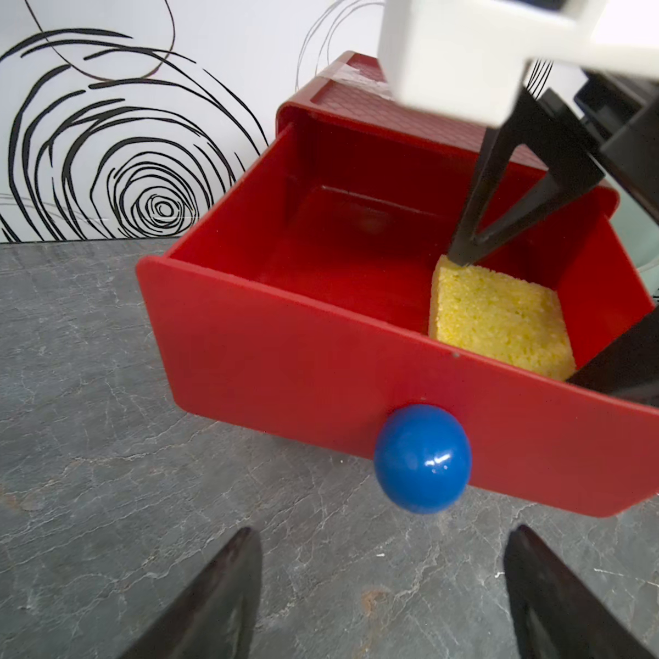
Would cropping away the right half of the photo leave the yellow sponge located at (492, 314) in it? no
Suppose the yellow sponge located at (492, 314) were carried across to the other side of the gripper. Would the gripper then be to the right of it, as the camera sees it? yes
